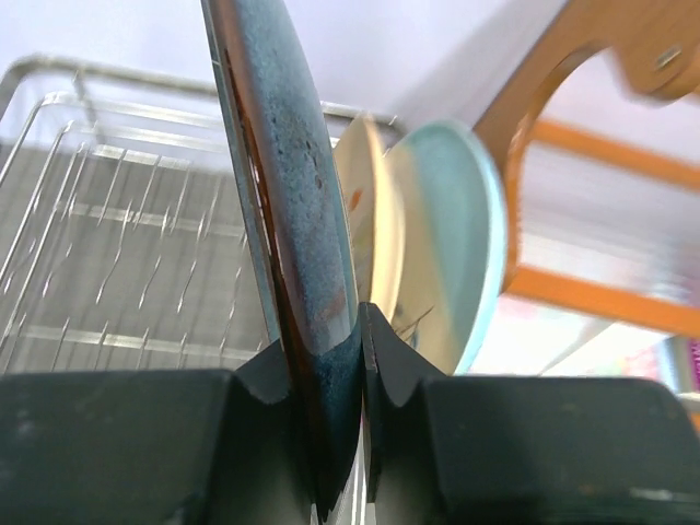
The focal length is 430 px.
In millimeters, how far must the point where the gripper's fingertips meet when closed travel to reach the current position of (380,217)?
73

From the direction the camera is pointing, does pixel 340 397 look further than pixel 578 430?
Yes

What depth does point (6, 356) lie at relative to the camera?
334 millimetres

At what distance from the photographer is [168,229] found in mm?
394

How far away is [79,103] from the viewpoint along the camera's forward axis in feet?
1.13

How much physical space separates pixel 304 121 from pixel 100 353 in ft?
1.11

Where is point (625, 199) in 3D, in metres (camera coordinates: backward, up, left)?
(-0.392, 0.058, -0.253)

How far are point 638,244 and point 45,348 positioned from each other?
0.56 meters

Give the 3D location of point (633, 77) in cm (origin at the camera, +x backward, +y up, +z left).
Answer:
(-17.7, 7.7, -11.8)

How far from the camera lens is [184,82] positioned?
0.32 meters

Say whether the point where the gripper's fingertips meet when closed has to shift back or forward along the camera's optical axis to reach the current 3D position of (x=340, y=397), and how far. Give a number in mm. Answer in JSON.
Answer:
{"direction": "back", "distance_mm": 60}

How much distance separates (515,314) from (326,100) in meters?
0.25

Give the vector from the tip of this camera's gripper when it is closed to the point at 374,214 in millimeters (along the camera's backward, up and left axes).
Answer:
(-60, 41, -14)

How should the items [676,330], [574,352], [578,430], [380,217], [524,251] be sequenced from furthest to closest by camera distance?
[524,251] > [574,352] > [676,330] > [380,217] > [578,430]

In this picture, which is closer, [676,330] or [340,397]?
[340,397]

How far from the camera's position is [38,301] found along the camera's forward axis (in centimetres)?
35.2

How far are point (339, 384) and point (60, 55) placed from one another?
35.3cm

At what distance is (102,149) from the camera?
1.295 feet

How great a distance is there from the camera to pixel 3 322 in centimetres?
34.3

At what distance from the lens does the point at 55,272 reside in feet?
1.19

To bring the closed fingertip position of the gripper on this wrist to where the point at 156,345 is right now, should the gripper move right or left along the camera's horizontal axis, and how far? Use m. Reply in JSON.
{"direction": "left", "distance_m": 0.160}

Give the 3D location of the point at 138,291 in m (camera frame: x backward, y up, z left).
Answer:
(-0.370, -0.026, 0.185)

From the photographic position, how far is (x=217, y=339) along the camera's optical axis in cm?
36.8

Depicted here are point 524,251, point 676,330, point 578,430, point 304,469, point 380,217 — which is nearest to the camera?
point 578,430

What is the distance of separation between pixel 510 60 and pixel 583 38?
7.1 centimetres

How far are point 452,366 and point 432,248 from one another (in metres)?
0.07

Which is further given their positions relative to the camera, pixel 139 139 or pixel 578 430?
pixel 139 139
